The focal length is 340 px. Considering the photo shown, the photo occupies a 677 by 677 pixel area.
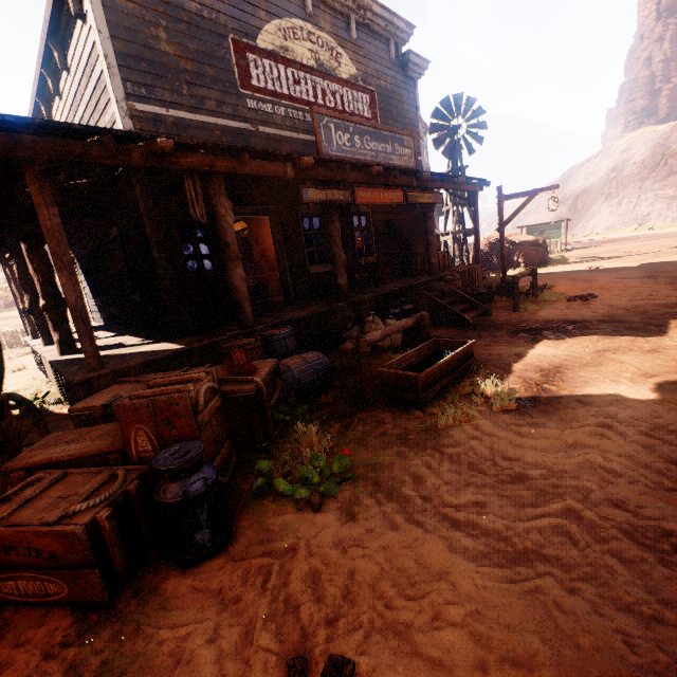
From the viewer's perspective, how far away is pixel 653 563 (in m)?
1.92

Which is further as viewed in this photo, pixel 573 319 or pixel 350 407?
pixel 573 319

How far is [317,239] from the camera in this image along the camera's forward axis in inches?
368

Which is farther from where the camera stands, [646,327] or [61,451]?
[646,327]

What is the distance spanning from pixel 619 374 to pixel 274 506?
14.5ft

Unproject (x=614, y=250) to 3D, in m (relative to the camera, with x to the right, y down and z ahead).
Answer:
(16.52, -5.30, 20.30)

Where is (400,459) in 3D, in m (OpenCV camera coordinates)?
(0.59, 1.15, 3.21)

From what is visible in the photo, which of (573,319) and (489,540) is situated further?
(573,319)

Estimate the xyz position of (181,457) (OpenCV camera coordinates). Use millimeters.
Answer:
(-1108, 839, 2387)

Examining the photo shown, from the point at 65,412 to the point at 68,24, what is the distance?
23.8 ft

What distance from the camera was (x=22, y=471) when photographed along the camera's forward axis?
282cm

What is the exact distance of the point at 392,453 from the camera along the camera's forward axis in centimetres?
334

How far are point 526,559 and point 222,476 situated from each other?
247 centimetres

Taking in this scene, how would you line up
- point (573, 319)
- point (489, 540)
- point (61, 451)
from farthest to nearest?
1. point (573, 319)
2. point (61, 451)
3. point (489, 540)

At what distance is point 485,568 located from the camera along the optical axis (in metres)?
2.03

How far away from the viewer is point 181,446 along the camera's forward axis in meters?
2.50

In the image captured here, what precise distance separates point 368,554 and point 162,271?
20.0 feet

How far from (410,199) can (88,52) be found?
7.04m

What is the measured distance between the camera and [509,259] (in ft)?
59.2

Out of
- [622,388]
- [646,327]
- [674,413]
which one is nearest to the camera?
[674,413]

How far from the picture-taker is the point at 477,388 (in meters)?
4.32

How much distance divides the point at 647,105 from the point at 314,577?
9307 centimetres

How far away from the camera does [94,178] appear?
6.59m
